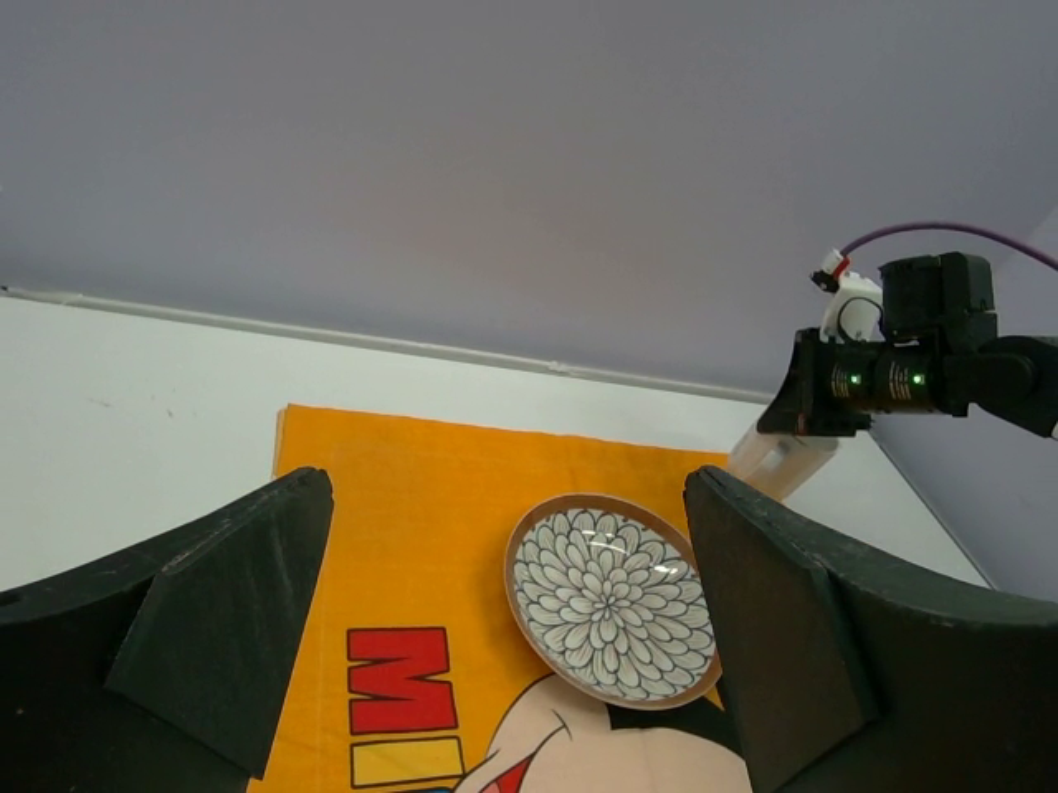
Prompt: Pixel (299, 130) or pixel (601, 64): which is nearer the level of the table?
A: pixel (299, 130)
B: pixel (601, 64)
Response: A

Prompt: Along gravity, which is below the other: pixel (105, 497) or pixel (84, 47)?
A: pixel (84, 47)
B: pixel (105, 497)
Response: B

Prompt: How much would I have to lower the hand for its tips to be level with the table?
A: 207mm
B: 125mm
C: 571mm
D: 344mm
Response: D

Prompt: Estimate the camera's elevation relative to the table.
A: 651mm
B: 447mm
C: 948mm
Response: B

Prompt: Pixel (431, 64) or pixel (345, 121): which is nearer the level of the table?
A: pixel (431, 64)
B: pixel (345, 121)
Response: B

